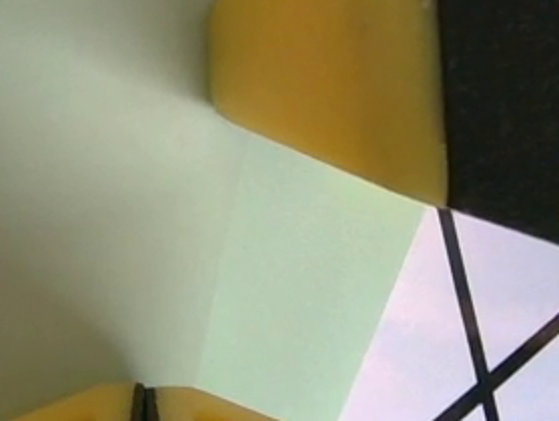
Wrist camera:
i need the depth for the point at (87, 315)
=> ~0.099 meters
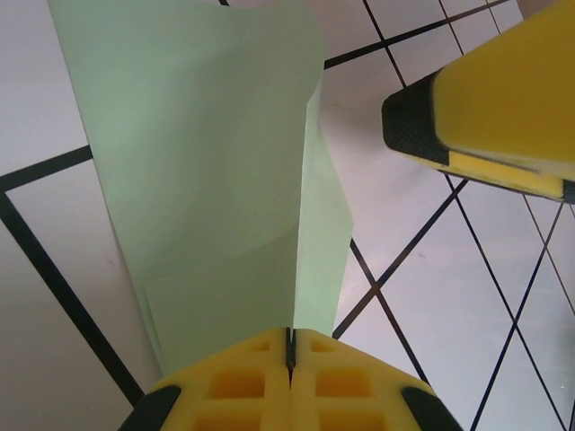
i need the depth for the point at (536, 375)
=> ~0.243 meters
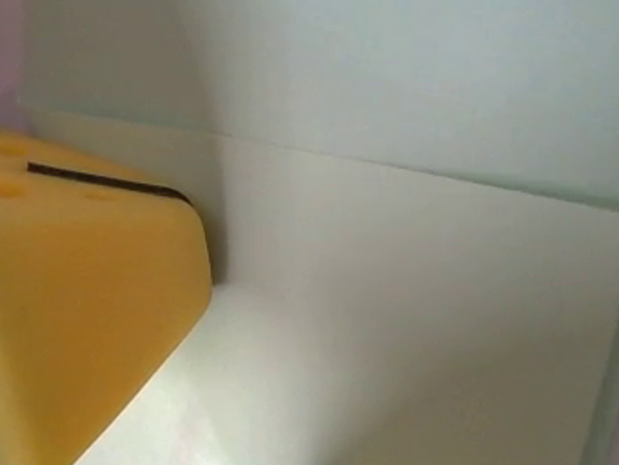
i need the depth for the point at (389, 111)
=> ~0.085 meters
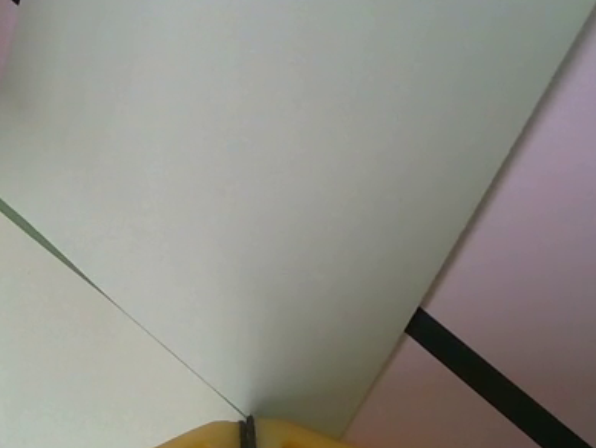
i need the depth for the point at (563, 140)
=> ~0.073 meters
